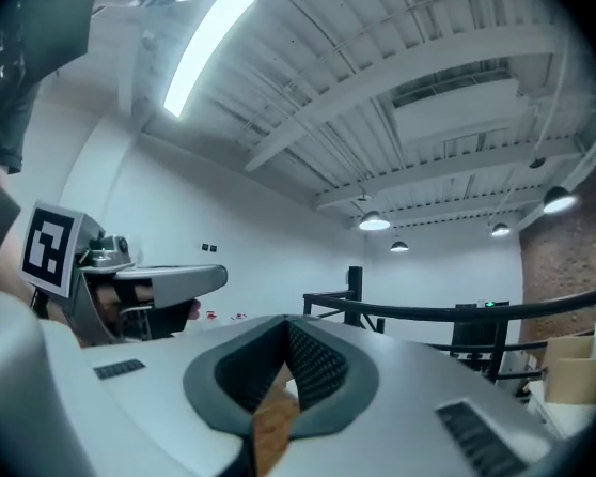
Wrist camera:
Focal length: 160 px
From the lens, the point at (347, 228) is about 482 centimetres away.
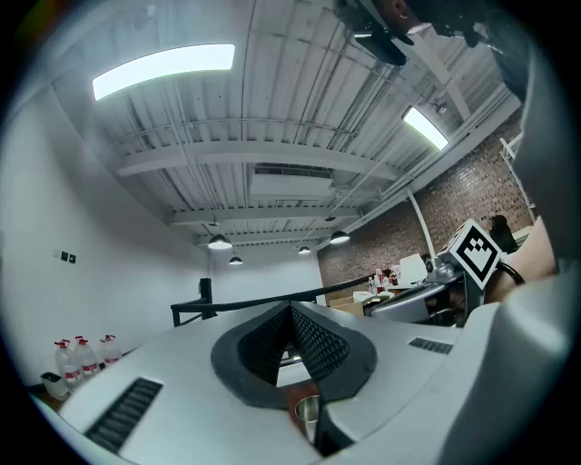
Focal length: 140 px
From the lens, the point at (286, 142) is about 189 centimetres away.
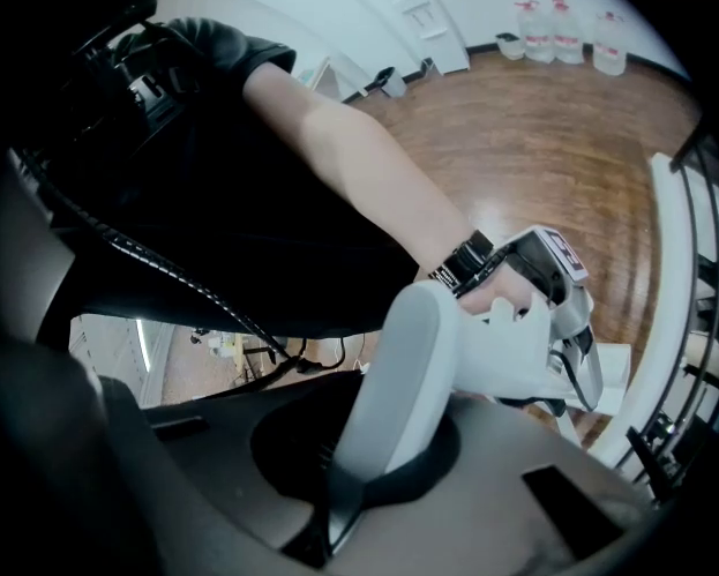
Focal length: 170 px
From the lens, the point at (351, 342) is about 161 centimetres away.
